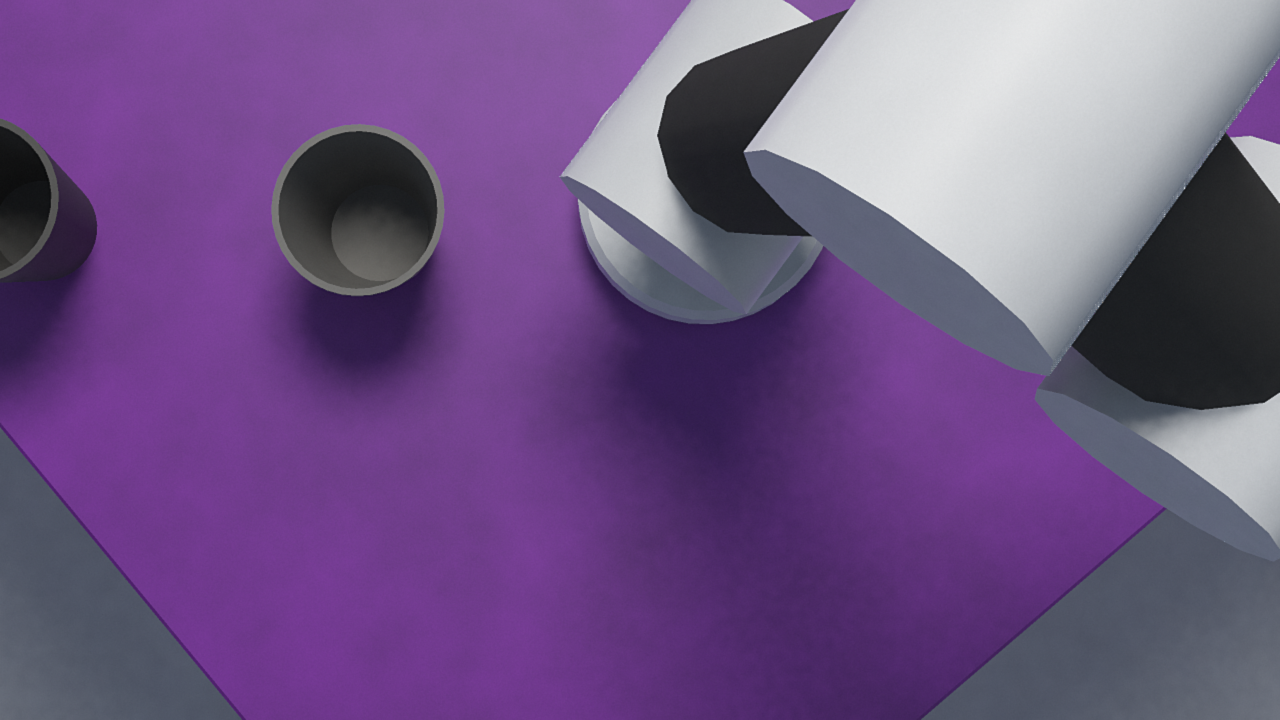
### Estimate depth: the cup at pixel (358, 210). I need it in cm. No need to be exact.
Estimated at 91 cm.

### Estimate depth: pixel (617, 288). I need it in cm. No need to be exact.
Estimated at 90 cm.

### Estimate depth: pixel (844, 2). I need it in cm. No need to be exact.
Estimated at 92 cm.

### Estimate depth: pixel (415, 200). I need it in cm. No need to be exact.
Estimated at 91 cm.

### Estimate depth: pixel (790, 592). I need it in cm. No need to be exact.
Estimated at 91 cm.

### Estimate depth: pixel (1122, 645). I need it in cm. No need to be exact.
Estimated at 181 cm.

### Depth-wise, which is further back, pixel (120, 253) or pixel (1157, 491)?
Pixel (120, 253) is farther.

